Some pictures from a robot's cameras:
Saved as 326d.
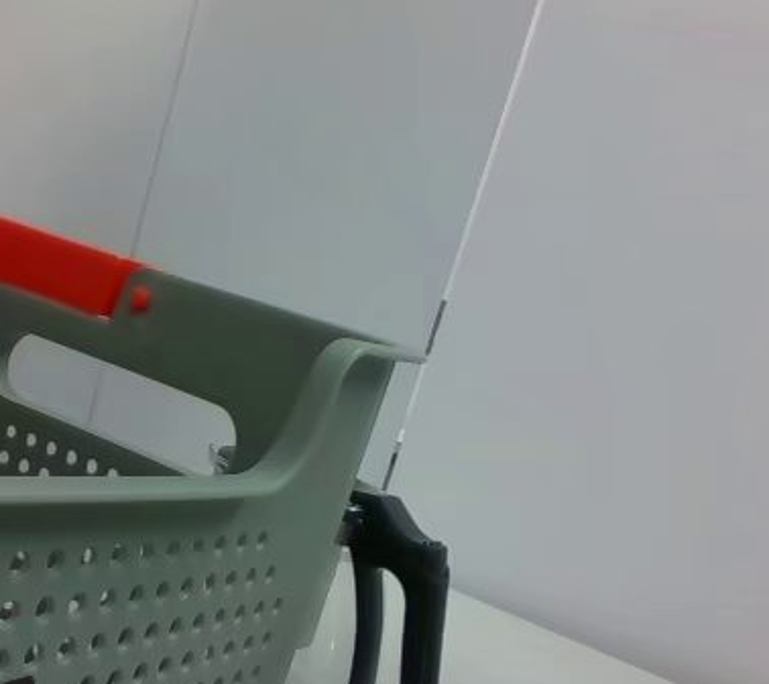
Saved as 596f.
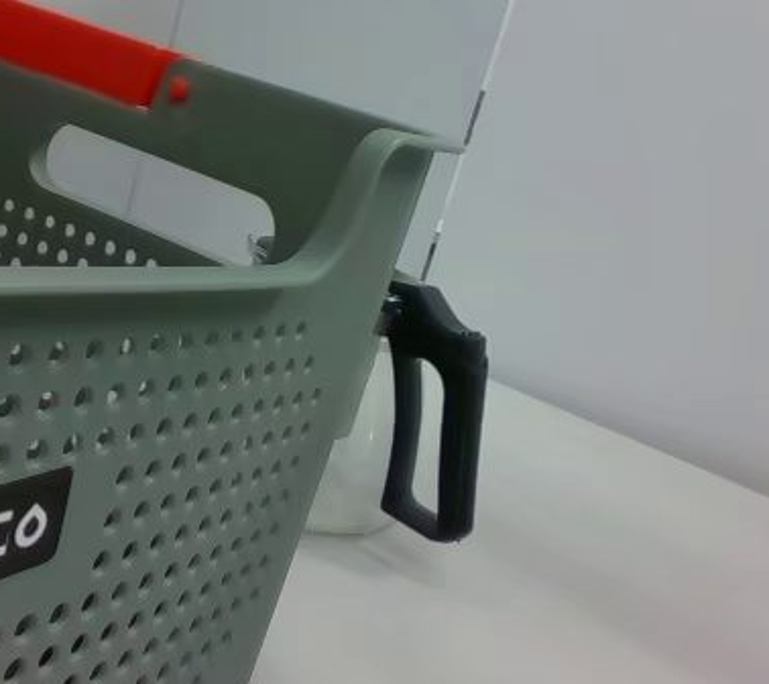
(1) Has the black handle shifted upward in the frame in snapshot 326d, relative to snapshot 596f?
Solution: No
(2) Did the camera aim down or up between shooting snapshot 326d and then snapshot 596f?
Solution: Down
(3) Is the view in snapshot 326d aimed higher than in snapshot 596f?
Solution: Yes
